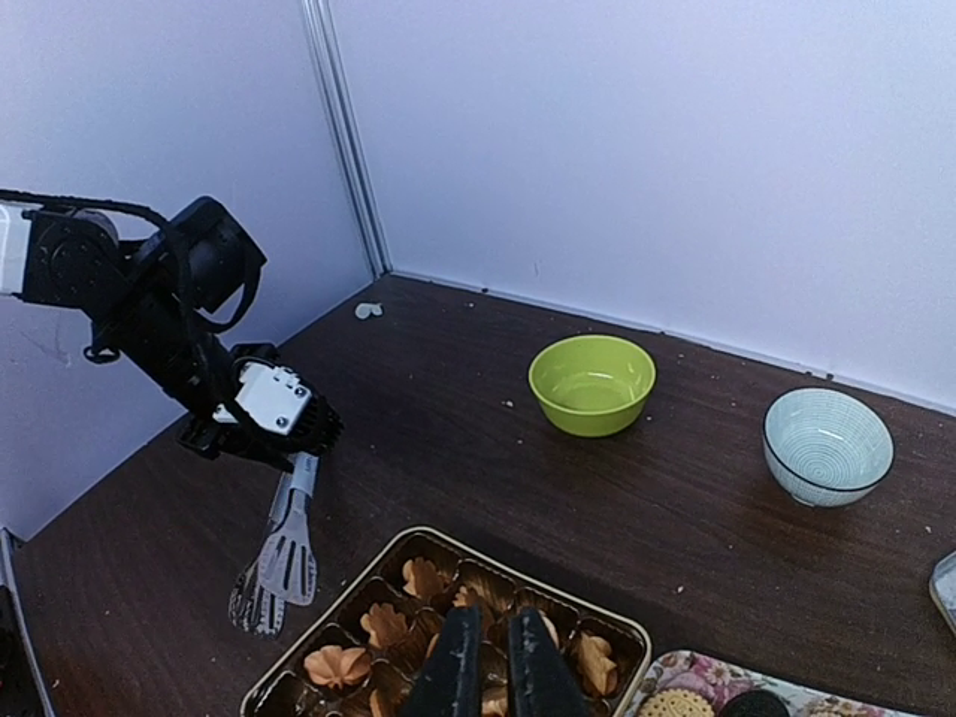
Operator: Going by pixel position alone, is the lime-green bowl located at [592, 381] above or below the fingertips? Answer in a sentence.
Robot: The lime-green bowl located at [592, 381] appears above the fingertips in the photo.
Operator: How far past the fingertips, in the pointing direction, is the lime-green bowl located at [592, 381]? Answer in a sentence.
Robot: Looking down the gripper's axis, the fingertips are behind the lime-green bowl by 37.4 centimetres.
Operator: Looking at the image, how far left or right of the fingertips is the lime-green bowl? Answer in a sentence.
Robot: I need to move sideways to line up with the lime-green bowl, and the move is 10.1 centimetres right.
